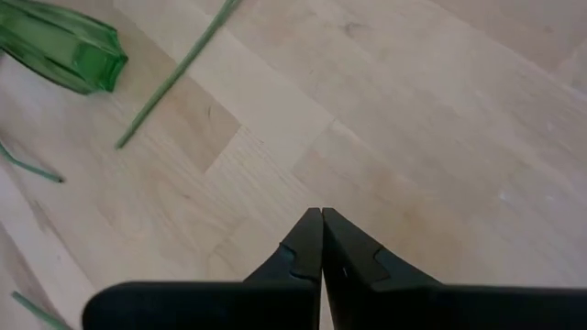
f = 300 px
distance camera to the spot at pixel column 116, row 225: 9.6 inches
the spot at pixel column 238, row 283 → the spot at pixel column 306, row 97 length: 7.1 inches
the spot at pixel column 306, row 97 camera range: 8.0 inches
